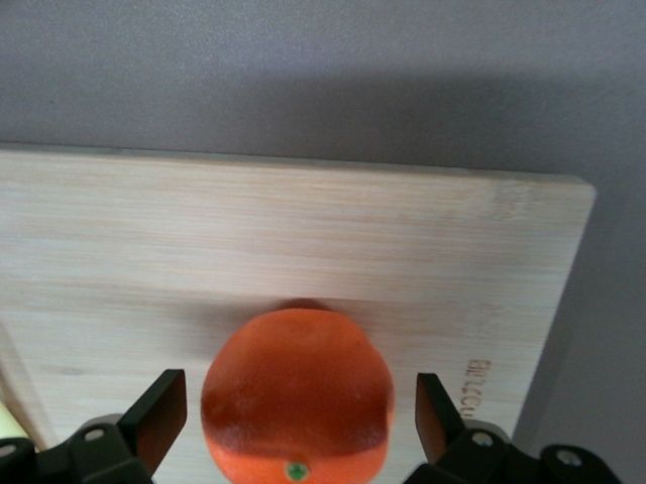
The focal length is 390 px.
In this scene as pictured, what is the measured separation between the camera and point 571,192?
14.7 centimetres

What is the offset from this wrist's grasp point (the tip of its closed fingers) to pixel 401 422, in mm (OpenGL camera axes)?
(49, -28, -35)

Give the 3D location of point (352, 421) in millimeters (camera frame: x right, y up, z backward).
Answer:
(9, -57, -127)

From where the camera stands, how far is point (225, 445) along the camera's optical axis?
0.127 m

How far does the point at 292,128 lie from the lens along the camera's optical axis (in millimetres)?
153

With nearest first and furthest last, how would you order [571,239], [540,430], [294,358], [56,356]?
1. [294,358]
2. [571,239]
3. [56,356]
4. [540,430]

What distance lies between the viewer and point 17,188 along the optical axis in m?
0.154

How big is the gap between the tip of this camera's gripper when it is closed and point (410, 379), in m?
0.055

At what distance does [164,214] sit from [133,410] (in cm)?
7.4

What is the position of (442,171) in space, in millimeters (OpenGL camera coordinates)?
(45, 29, -152)

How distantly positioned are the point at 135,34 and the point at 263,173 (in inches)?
2.67

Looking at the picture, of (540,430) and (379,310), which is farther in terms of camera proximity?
(540,430)

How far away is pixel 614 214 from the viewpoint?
164mm

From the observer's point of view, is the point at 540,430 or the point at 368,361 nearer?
the point at 368,361

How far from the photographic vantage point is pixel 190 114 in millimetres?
152

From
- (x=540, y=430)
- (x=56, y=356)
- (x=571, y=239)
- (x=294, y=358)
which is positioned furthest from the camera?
(x=540, y=430)

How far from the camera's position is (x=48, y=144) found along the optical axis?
0.159 m

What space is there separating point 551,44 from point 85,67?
17.2cm

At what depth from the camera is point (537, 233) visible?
154 mm

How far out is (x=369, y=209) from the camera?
15.3 cm

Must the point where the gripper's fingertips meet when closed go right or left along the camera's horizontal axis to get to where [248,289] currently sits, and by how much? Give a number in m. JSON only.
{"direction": "left", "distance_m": 0.023}

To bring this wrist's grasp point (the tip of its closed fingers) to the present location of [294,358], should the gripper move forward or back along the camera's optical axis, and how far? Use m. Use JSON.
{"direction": "back", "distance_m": 0.031}

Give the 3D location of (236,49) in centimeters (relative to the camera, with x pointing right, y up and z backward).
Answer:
(-3.3, 7.2, -14.2)

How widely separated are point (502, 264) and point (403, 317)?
47mm

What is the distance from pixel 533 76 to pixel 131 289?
18.4 centimetres

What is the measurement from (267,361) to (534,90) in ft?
0.455

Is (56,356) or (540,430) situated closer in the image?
(56,356)
